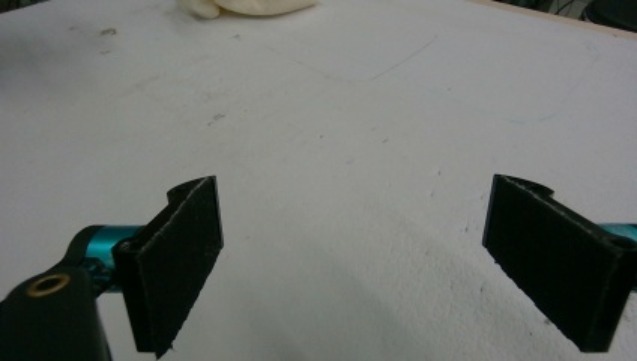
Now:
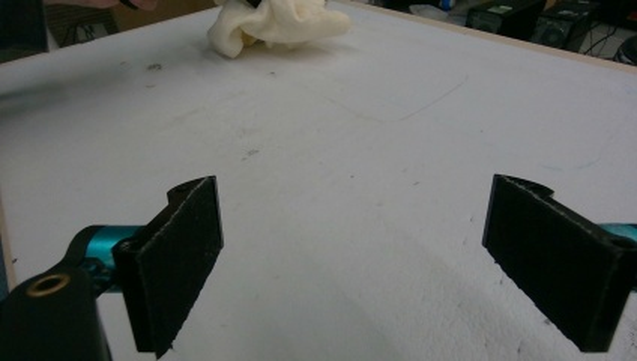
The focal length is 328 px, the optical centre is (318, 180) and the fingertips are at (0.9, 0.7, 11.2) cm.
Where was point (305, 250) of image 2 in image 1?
[275, 209]
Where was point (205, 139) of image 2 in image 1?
[167, 105]
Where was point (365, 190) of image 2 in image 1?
[335, 149]
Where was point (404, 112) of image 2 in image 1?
[374, 71]
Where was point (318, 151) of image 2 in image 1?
[287, 112]
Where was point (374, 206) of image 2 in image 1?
[345, 164]
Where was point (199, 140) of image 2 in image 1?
[161, 107]
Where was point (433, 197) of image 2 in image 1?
[403, 154]
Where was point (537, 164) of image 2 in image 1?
[502, 119]
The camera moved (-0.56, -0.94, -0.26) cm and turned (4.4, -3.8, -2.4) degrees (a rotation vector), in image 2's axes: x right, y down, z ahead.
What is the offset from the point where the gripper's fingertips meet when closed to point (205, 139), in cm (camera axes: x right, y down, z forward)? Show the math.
Same point in image 1: (167, 105)
Lens distortion: small
Corrected for the turn = (167, 105) rotated by (-4.4, 3.8, 2.4) degrees = (197, 127)
Shift in y = 127 - 139 = -12 px
Pixels from centre = 127 - 180 = -53 px
Depth = (focal length · move down - pixels from centre · move ahead) / shift = (328 · (-0.94) - (-53) · (-0.26)) / (-12) = (-308.32 - 13.78) / (-12) = -322.1 / (-12) = 26.8 cm
Right of the camera = (x - centre x) · depth / focal length = (205 - 318) · 26.8 / 328 = -9.2 cm
Down from the camera = (y - centre y) · depth / focal length = (139 - 180) · 26.8 / 328 = -3.3 cm
From the fingertips = (right, down, depth) - fingertips = (-9.2, -3.3, 26.8) - (0.9, 0.7, 11.2) = (-10.1, -4.0, 15.6) cm
If I closed now, would that point be between the fingertips? no
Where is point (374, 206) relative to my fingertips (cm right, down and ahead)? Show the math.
Same point in image 1: (345, 164)
Lens distortion: small
Corrected for the turn = (345, 164) rotated by (-4.4, 3.8, 2.4) degrees = (367, 191)
Shift in y = 191 - 206 = -15 px
Pixels from centre = 191 - 180 = 11 px
Depth = (focal length · move down - pixels from centre · move ahead) / shift = (328 · (-0.94) - 11 · (-0.26)) / (-15) = (-308.32 - (-2.86)) / (-15) = -305.46 / (-15) = 20.4 cm
Right of the camera = (x - centre x) · depth / focal length = (374 - 318) · 20.4 / 328 = 3.5 cm
Down from the camera = (y - centre y) · depth / focal length = (206 - 180) · 20.4 / 328 = 1.6 cm
From the fingertips = (right, down, depth) - fingertips = (3.5, 1.6, 20.4) - (0.9, 0.7, 11.2) = (2.6, 0.9, 9.2) cm
If I closed now, would that point be between the fingertips? no
